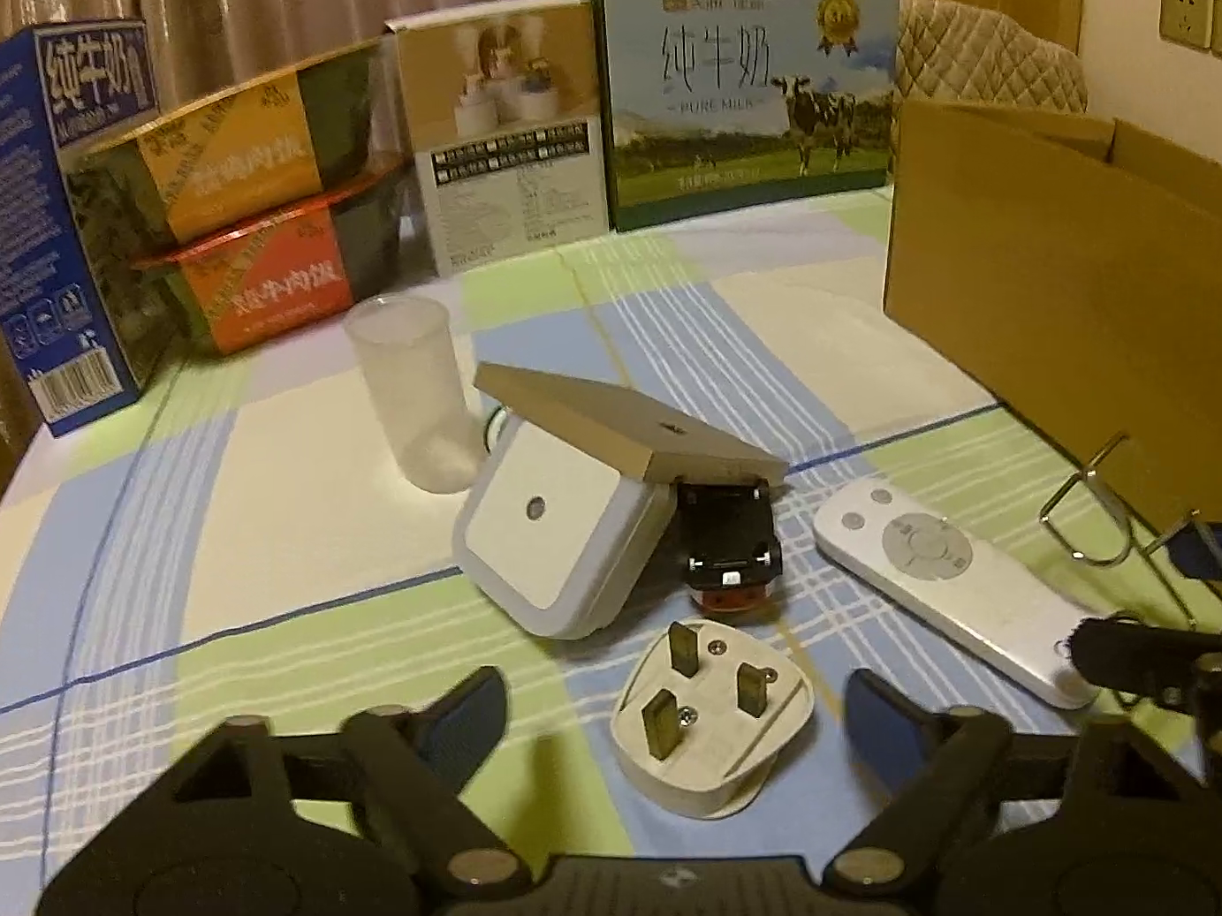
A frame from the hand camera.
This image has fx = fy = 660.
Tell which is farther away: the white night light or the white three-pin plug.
The white night light, I'd say.
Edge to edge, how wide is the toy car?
About 0.030 meters, judging by the image.
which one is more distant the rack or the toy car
The rack.
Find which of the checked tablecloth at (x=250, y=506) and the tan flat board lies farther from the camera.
The checked tablecloth is more distant.
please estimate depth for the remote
I'd estimate 0.200 meters.
